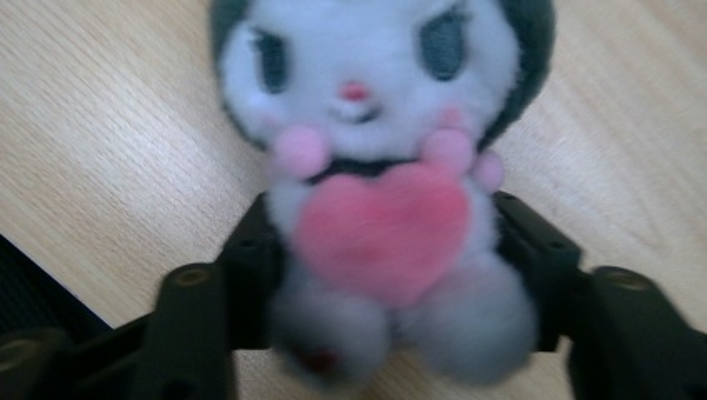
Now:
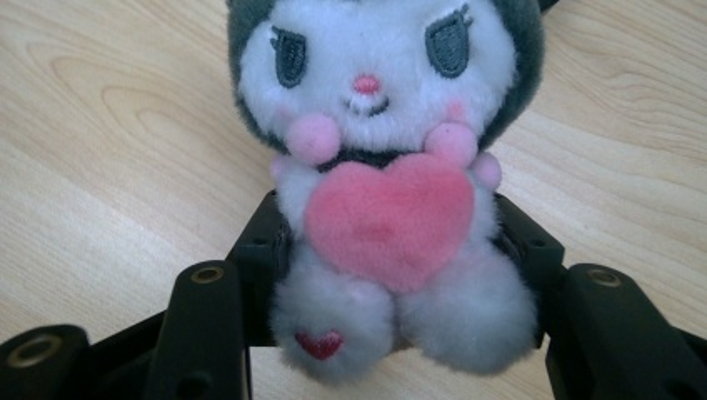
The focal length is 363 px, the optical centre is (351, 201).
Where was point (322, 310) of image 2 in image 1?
moved
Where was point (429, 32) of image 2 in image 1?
moved
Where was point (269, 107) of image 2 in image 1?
moved
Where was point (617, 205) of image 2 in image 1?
out of view
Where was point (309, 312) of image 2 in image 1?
moved
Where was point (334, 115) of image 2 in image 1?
moved
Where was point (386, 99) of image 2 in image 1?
moved
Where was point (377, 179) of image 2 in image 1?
moved
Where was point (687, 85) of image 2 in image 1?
out of view
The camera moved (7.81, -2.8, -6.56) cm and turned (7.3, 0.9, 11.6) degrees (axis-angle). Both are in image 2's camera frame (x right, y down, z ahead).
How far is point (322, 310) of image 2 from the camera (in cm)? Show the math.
Match in image 1: it moved, so can't triangulate
Estimated depth ≈ 7.2 cm
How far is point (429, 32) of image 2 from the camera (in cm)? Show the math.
Match in image 1: it moved, so can't triangulate
Estimated depth ≈ 7.0 cm
